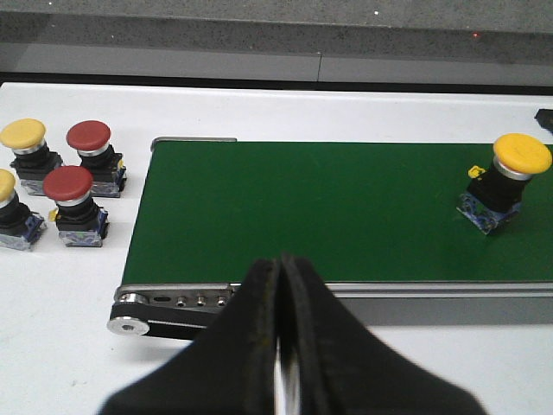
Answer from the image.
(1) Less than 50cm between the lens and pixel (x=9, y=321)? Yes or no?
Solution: yes
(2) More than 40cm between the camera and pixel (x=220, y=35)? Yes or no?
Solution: yes
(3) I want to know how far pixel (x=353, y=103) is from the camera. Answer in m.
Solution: Somewhere near 0.564m.
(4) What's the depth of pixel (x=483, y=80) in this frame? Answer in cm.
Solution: Roughly 58.1cm from the viewpoint.
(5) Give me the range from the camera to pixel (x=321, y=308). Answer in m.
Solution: It's roughly 0.083m from the lens.
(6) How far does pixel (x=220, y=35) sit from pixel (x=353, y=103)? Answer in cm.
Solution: 19.0cm
